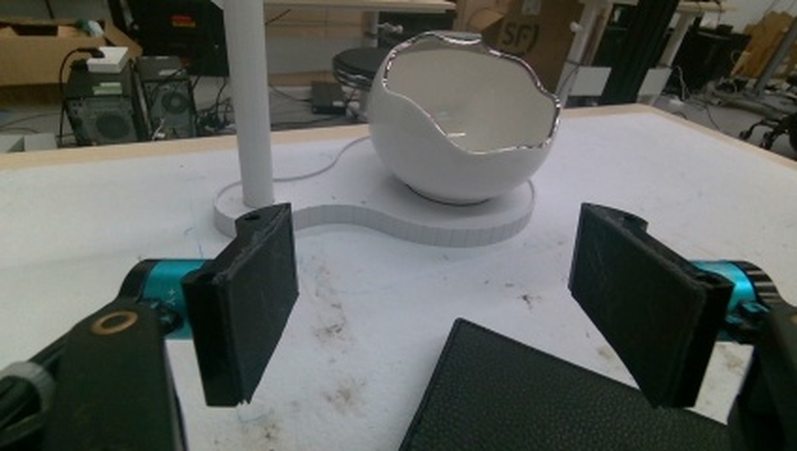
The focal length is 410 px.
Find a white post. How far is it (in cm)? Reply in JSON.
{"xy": [245, 21], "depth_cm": 20.4}
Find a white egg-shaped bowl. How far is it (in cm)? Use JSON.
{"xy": [463, 115], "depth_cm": 35.0}
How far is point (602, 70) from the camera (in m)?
2.154
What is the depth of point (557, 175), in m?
0.398
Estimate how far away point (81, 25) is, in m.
1.859
